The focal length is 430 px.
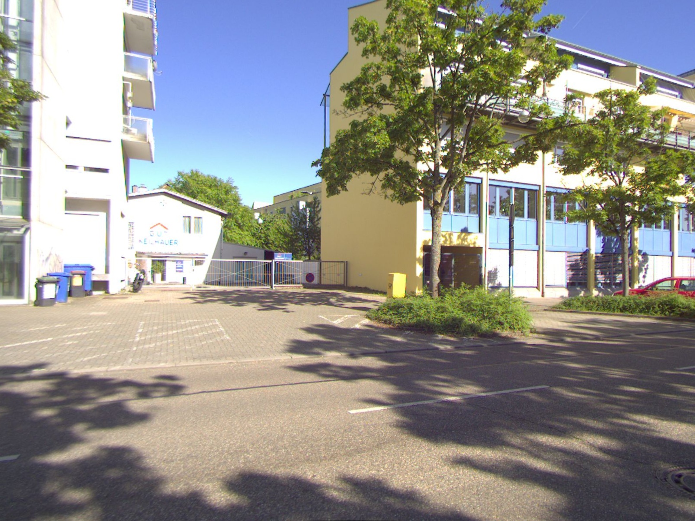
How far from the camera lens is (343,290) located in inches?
862

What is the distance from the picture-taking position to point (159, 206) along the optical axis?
35926 millimetres

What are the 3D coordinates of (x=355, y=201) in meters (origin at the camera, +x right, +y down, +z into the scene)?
(0.48, -3.59, 27.04)

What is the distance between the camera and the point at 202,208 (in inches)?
1498

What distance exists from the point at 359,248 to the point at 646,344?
18.1m

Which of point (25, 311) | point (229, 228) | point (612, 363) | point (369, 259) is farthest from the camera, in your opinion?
point (229, 228)

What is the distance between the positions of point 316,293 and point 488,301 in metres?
10.2

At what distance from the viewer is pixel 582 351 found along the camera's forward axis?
867cm

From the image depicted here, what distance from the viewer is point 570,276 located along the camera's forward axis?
24.7m

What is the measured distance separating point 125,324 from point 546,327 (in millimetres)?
11350

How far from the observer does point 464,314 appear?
440 inches

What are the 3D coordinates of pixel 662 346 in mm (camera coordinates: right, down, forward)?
(6975, 1823, 9312)

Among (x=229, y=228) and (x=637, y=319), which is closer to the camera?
(x=637, y=319)

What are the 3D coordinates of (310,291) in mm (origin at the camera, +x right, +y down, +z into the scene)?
(-1799, 1479, 20970)

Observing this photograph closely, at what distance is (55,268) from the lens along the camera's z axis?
51.7 ft

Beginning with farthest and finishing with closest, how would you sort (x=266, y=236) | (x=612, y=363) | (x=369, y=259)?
(x=266, y=236)
(x=369, y=259)
(x=612, y=363)

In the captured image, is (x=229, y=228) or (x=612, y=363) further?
(x=229, y=228)

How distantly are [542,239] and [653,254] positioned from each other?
10.0 m

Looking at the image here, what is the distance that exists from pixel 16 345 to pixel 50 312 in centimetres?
484

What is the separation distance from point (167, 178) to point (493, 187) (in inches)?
1593

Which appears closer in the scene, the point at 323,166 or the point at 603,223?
the point at 323,166

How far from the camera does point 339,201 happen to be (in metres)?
29.5

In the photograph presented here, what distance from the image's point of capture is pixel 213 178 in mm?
49644
